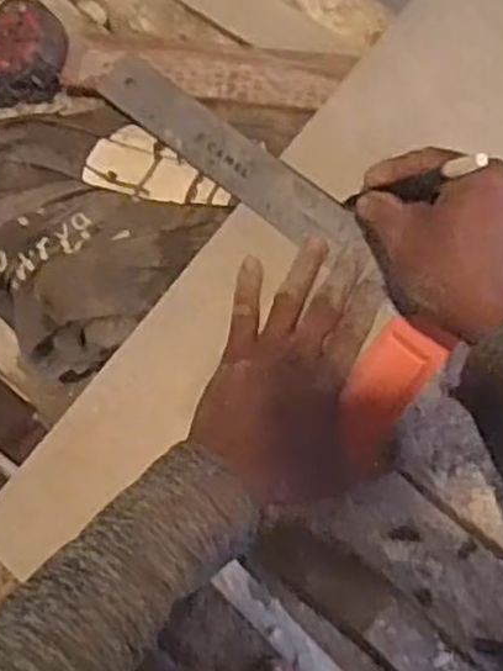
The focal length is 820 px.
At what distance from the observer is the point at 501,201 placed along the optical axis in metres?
0.45

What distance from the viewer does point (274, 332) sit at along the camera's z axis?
0.52 metres

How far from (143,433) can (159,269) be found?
0.368ft

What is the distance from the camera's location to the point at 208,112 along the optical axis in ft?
1.90

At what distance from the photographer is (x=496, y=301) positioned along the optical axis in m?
0.44

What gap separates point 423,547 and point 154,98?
35.1 cm

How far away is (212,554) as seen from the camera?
1.510ft

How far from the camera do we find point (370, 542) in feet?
1.70

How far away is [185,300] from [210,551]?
17.5 centimetres

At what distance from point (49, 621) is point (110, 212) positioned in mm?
296

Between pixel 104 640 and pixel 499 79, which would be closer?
pixel 104 640

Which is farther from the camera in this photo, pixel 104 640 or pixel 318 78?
pixel 318 78

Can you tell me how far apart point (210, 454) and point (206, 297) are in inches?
4.63

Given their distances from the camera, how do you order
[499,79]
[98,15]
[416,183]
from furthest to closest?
[98,15], [499,79], [416,183]

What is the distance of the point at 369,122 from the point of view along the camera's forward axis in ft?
1.87

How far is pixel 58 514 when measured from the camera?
20.69 inches

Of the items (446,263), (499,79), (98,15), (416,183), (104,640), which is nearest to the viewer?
(104,640)

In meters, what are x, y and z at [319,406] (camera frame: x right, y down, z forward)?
(0.041, 0.044, 0.510)

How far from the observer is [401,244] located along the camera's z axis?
18.12 inches

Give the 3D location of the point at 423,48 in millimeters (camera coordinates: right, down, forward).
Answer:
(112, -188, 577)

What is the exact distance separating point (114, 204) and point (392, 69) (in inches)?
8.20

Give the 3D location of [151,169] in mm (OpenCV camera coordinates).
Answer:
(-72, -116, 590)

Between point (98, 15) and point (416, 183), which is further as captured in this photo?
point (98, 15)
